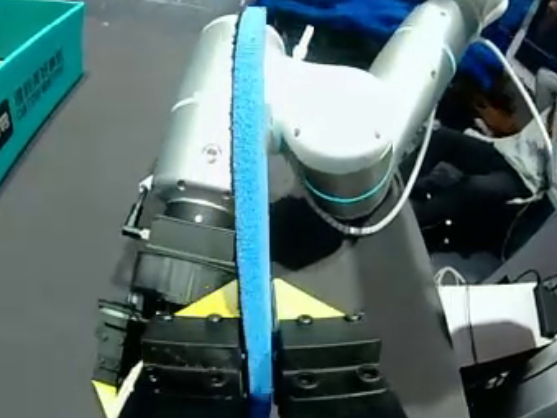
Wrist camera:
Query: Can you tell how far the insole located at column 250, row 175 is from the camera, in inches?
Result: ~3.4 inches
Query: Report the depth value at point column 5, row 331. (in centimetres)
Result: ~25.2 centimetres
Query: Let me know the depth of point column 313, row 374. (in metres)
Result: ~0.079 metres
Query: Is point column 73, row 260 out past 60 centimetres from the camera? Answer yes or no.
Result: no
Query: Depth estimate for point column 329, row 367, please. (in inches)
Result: ~3.2 inches
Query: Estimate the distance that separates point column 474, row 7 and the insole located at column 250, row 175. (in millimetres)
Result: ~496 millimetres
